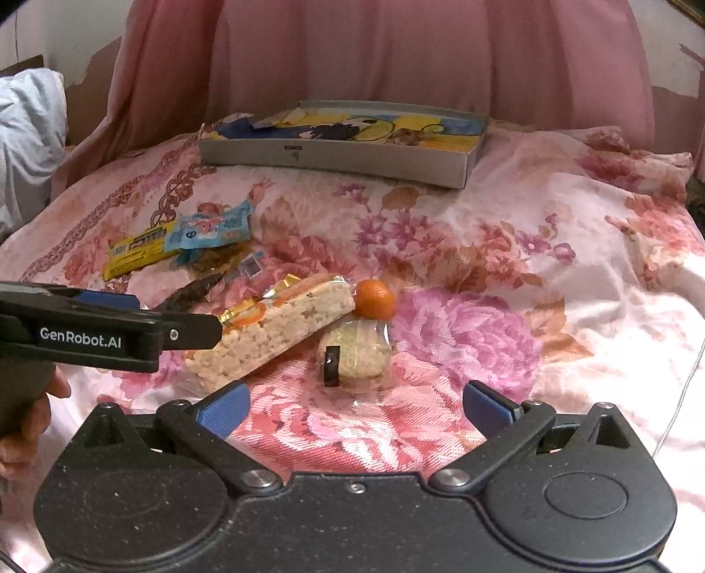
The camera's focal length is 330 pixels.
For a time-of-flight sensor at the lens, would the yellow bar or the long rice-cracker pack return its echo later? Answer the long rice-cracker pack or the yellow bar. the yellow bar
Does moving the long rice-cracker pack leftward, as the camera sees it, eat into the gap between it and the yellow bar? yes
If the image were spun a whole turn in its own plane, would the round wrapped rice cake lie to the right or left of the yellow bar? right
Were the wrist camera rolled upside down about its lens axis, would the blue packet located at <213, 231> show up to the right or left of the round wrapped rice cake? right
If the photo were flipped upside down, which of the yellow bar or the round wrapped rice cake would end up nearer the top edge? the round wrapped rice cake
